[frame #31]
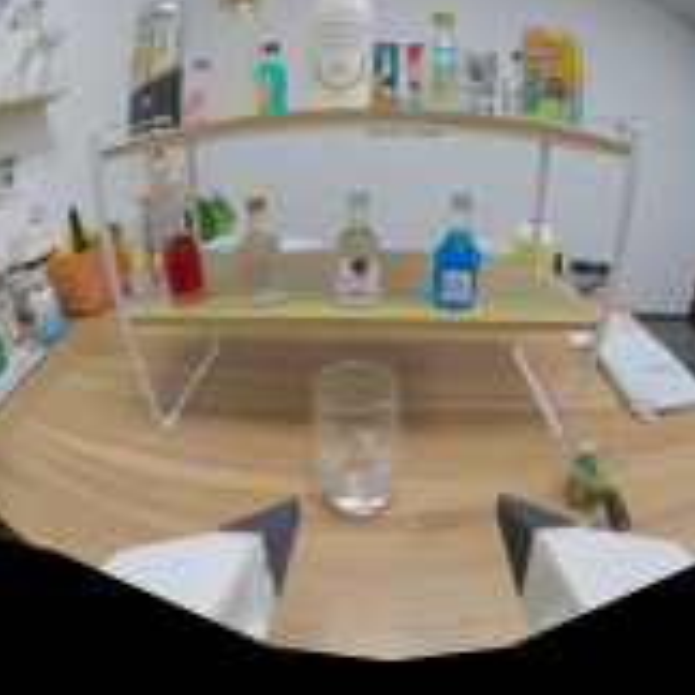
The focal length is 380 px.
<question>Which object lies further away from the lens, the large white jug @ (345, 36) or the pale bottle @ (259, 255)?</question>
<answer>pale bottle</answer>
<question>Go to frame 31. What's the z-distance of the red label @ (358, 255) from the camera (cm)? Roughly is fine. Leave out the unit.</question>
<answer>30</answer>
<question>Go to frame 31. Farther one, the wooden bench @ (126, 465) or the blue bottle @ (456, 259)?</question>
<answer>wooden bench</answer>
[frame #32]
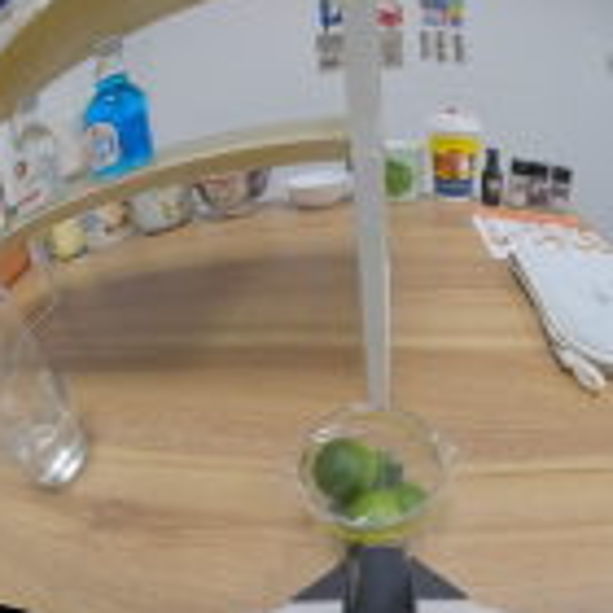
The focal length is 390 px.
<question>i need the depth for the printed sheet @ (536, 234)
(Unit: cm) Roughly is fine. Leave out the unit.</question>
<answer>45</answer>
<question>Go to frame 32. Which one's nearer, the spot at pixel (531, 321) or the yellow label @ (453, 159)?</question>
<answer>spot at pixel (531, 321)</answer>
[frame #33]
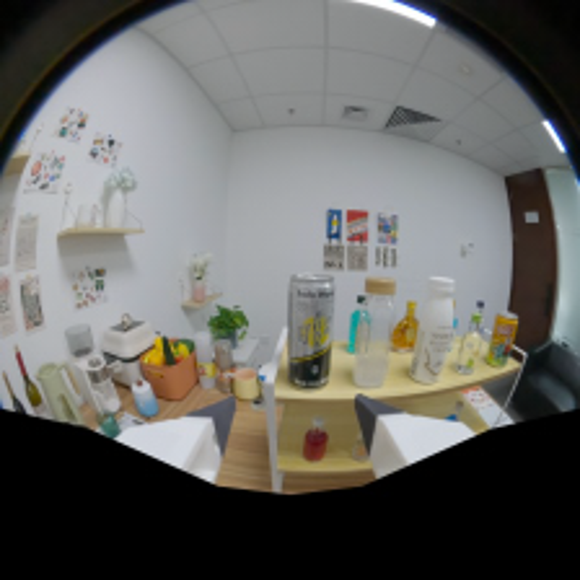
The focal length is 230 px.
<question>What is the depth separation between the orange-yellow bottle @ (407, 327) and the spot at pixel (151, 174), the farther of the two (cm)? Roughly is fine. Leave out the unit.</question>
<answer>52</answer>
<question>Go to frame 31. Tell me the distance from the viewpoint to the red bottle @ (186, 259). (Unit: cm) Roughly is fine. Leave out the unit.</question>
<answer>33</answer>
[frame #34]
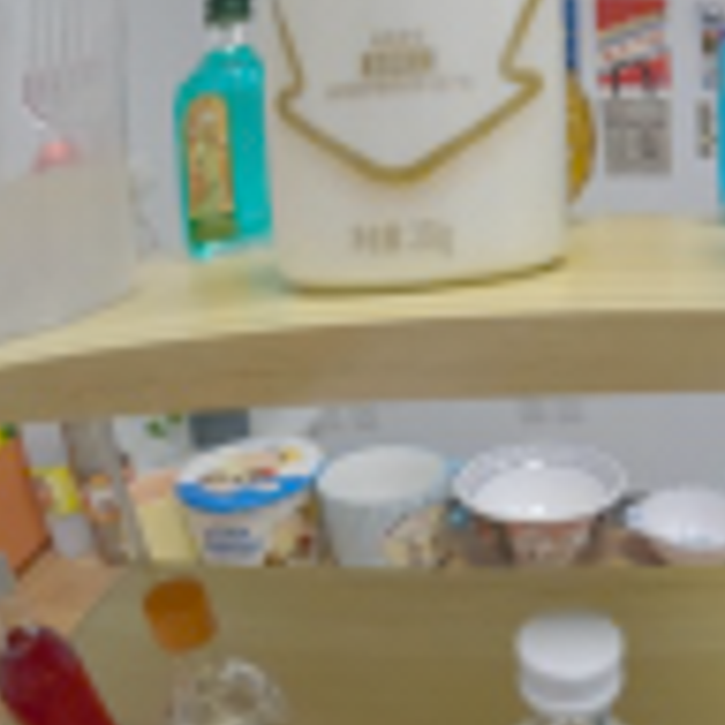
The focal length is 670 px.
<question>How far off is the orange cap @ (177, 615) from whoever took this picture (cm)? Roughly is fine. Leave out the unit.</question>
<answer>15</answer>
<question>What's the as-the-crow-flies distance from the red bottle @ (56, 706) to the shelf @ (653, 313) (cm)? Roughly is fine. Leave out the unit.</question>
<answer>22</answer>
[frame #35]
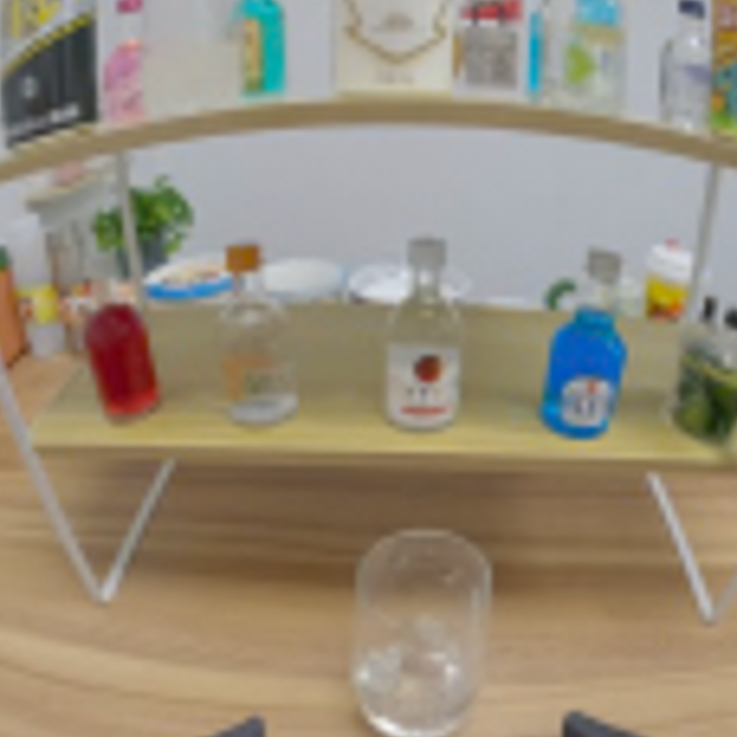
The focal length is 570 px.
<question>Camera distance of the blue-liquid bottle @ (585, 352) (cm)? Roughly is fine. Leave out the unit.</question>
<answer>27</answer>
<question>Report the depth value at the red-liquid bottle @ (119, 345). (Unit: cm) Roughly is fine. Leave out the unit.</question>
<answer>29</answer>
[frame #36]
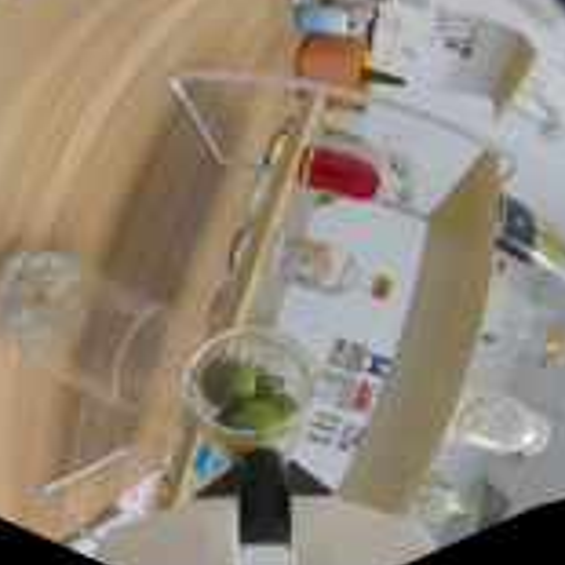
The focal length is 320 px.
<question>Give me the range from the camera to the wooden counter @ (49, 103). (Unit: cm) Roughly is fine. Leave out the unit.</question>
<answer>15</answer>
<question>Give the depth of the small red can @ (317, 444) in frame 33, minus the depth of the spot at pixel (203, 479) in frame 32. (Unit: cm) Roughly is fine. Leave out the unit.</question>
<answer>10</answer>
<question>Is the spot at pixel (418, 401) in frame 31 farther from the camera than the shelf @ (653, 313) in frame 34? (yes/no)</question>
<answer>Yes.</answer>
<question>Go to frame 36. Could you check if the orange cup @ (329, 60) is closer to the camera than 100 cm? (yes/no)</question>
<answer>Yes.</answer>
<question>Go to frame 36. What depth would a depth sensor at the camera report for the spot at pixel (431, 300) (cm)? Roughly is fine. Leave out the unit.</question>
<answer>31</answer>
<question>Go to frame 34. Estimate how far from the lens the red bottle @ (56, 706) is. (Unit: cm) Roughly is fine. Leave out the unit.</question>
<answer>19</answer>
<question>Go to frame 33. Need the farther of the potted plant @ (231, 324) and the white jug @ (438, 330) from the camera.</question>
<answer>potted plant</answer>
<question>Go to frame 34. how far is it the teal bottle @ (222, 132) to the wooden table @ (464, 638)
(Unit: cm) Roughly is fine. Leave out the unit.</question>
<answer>22</answer>
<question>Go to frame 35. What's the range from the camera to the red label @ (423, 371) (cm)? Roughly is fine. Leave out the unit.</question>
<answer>28</answer>
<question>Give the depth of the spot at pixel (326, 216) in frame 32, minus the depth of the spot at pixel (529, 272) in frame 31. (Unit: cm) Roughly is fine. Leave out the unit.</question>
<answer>15</answer>
